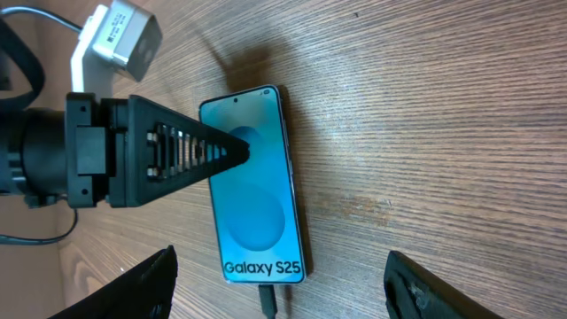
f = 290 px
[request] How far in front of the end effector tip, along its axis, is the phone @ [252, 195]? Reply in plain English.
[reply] In the gripper's forward direction, the gap from the tips to the phone @ [252, 195] measures 11.5cm.
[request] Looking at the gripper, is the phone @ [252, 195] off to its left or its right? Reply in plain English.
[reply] From the hand's current position, the phone @ [252, 195] is to the left.
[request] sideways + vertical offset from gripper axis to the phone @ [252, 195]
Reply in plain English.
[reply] The in-plane displacement from the gripper axis to the phone @ [252, 195] amounts to 2.2cm left and 4.5cm down.
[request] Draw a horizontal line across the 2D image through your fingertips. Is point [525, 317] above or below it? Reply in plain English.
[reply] In the 2D image, point [525, 317] is below the fingertips.
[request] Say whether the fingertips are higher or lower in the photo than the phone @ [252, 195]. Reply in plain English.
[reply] In the photo, the fingertips appear lower than the phone @ [252, 195].
